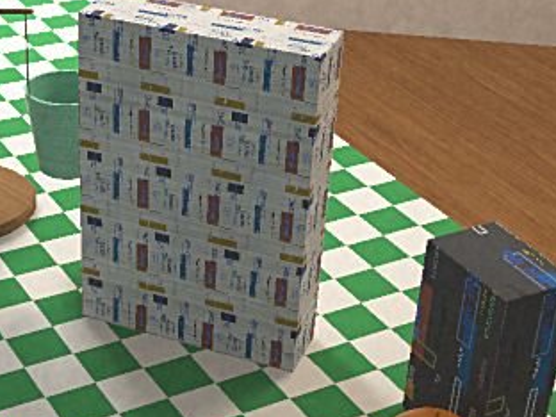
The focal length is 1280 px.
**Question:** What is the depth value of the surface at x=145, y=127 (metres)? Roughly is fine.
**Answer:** 1.02

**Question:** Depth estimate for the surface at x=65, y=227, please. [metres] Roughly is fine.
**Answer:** 1.26

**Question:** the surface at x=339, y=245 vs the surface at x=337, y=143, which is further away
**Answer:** surface at x=337, y=143

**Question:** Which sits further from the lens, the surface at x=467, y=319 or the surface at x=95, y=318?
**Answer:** surface at x=95, y=318

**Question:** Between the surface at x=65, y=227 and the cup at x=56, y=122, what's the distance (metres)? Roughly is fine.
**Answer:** 0.15

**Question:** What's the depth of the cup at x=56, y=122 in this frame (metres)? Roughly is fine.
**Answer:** 1.15

